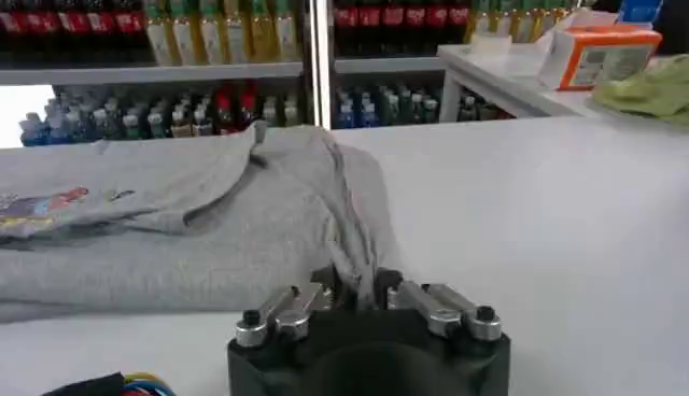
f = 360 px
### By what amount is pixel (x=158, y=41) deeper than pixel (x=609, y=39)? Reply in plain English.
That's about 46.2 cm.

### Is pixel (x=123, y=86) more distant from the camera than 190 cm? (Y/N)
N.

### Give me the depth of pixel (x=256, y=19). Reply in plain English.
Estimated at 101.1 cm.

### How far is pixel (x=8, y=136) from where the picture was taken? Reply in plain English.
Approximately 106.5 cm.

